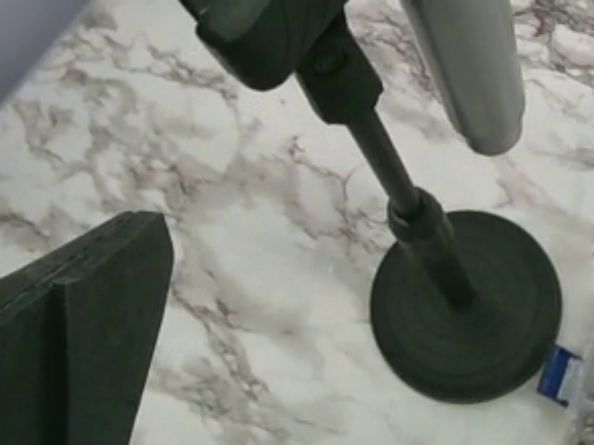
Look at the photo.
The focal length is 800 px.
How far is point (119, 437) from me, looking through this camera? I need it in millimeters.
134 mm from the camera.

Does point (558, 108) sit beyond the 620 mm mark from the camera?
no

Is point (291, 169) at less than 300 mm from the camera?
no

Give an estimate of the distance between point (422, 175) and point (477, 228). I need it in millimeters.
My estimate is 61 mm.

